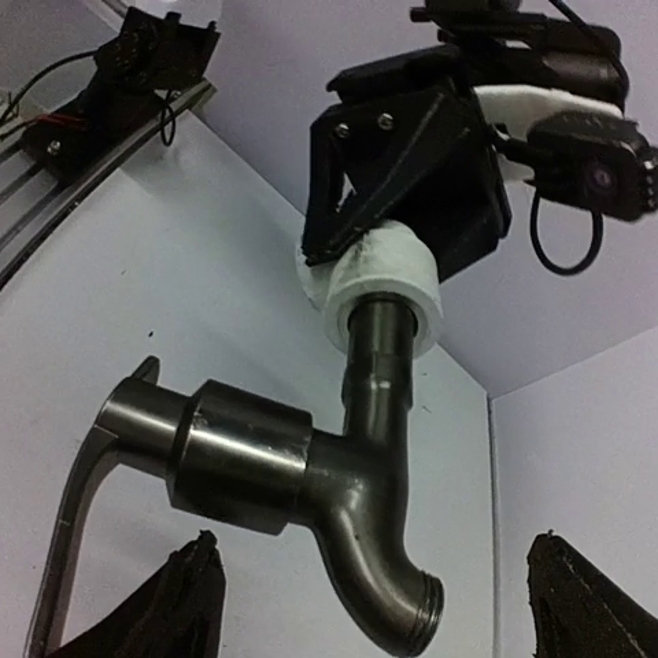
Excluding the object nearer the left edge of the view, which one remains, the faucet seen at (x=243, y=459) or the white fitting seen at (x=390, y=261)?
The white fitting.
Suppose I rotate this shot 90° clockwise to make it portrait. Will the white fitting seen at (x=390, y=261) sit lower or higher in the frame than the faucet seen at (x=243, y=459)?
Lower.
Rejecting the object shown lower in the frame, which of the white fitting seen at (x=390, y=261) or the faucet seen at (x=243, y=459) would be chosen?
The white fitting.
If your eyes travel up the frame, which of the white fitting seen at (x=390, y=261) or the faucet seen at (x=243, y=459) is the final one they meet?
The white fitting.
